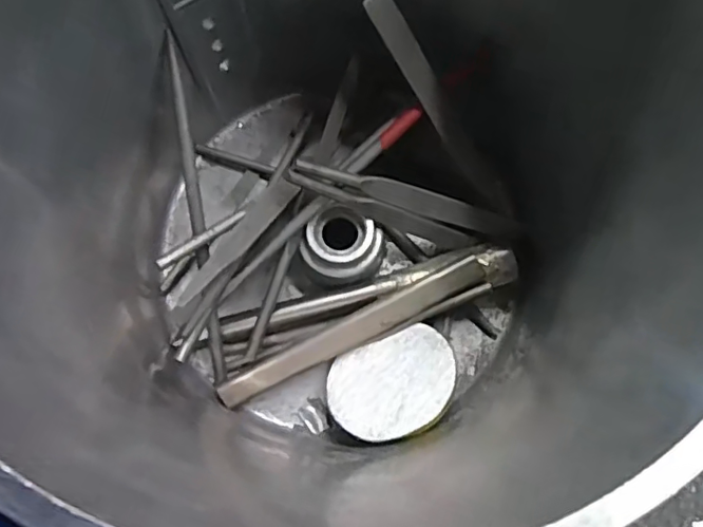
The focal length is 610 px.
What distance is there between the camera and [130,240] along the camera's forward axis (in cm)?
23.2

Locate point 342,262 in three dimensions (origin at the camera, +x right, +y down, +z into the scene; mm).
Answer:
(-3, -1, 232)

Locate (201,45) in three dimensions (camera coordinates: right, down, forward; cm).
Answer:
(-5.6, -8.1, 22.1)

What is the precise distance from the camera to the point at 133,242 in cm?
23.5

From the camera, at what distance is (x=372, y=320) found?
9.22 inches

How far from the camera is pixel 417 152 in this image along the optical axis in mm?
270

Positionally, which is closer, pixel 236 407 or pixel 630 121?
pixel 630 121

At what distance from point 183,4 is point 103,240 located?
0.278 feet

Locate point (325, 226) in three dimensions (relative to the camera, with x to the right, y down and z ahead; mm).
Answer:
(-10, -15, 239)

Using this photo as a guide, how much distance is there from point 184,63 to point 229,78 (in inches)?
1.03

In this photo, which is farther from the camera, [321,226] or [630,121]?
[321,226]

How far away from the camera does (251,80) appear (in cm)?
25.4

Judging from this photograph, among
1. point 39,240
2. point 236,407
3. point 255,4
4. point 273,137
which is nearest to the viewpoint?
point 39,240

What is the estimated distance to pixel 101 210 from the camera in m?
0.212

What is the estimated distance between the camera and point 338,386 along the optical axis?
0.761ft

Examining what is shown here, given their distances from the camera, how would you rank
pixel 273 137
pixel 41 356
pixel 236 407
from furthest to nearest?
1. pixel 273 137
2. pixel 236 407
3. pixel 41 356

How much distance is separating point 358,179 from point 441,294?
0.181ft

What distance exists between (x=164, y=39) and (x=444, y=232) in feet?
0.413

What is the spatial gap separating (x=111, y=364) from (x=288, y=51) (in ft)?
0.474

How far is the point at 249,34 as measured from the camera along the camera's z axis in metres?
0.231

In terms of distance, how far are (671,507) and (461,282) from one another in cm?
13.0

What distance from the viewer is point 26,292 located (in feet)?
0.482

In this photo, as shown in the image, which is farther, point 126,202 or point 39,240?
point 126,202
